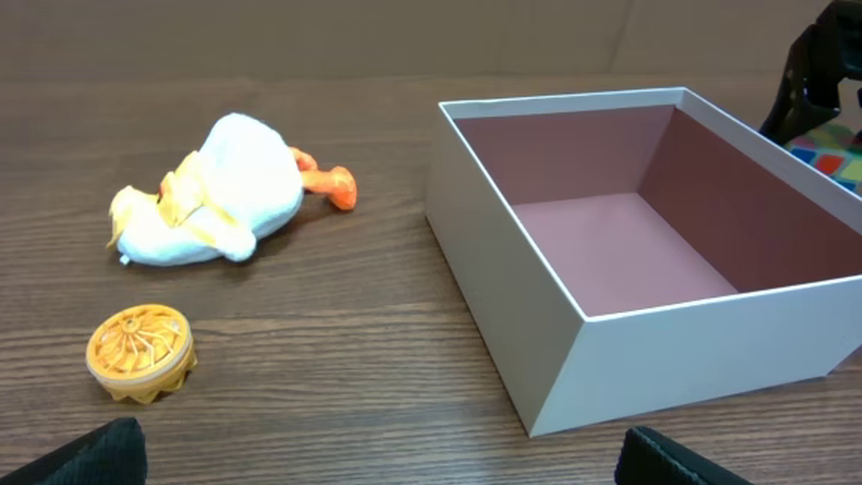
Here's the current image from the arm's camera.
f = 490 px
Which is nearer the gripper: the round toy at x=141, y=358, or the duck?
It's the round toy.
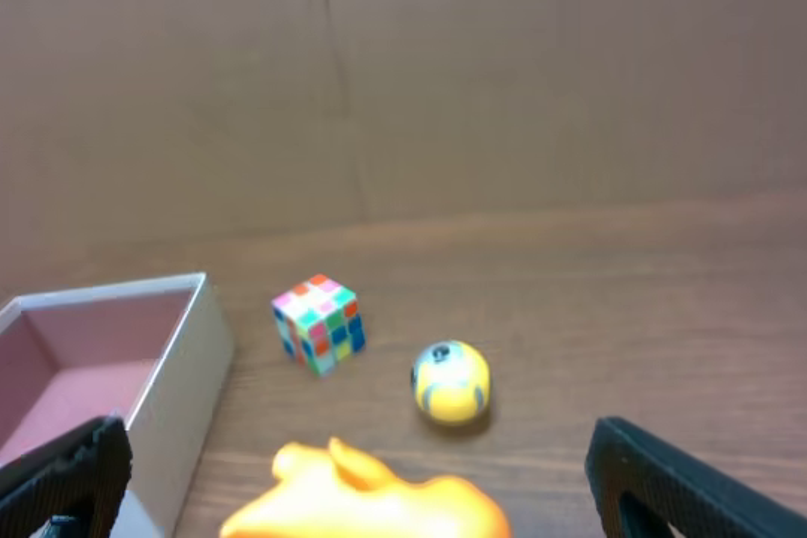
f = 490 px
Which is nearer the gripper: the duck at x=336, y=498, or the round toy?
It's the duck.
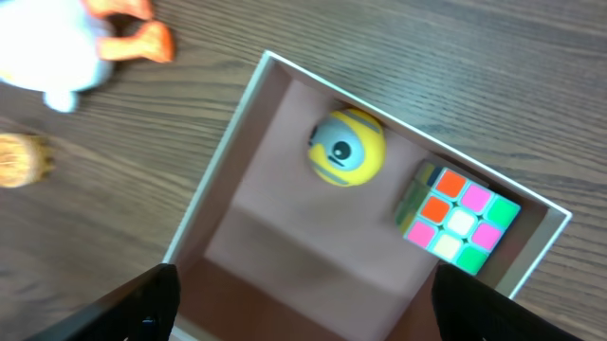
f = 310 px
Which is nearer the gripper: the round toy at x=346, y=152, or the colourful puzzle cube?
It's the round toy.
